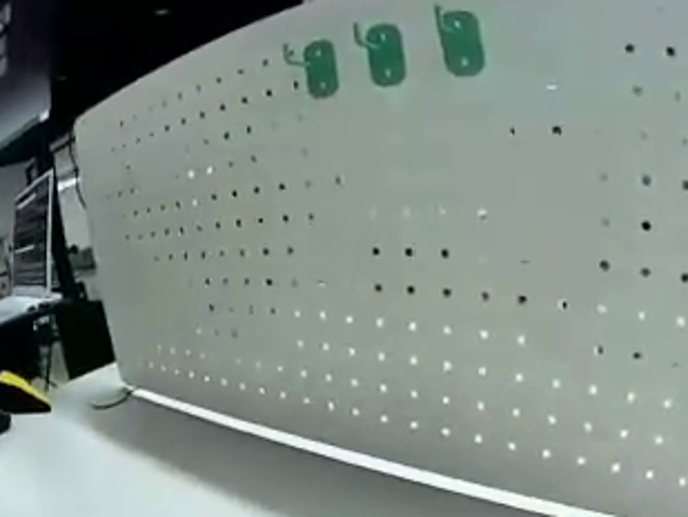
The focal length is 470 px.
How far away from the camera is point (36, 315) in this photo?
2.345ft

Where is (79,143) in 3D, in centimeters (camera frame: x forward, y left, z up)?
(52.2, 32.2, 16.5)

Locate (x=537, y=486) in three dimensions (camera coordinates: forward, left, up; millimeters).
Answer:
(287, -144, -151)

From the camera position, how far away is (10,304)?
80.5 cm

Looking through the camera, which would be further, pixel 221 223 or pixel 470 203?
pixel 221 223

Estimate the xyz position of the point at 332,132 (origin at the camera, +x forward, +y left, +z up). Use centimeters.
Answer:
(33.4, 0.6, 9.2)

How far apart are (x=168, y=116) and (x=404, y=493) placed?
1.298 ft

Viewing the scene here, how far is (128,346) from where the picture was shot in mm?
540

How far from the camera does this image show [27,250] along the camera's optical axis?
858 mm

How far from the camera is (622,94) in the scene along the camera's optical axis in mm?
228

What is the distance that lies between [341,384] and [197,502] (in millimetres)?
152

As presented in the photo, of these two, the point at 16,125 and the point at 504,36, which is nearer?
the point at 504,36

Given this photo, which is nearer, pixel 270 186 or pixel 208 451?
pixel 270 186

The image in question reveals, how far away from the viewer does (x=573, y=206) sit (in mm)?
257

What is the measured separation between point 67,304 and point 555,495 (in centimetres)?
85.3

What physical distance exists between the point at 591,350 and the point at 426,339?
11.5 cm

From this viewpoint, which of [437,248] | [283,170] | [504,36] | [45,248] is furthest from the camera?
[45,248]

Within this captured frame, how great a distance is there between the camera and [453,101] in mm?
284

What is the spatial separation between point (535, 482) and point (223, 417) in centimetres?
32.5

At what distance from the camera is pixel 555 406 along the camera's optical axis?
0.277 meters

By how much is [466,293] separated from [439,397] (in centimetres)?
8.0

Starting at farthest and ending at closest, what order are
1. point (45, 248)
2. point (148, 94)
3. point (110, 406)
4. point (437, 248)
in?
point (45, 248) > point (110, 406) > point (148, 94) > point (437, 248)

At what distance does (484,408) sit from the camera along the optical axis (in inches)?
12.04
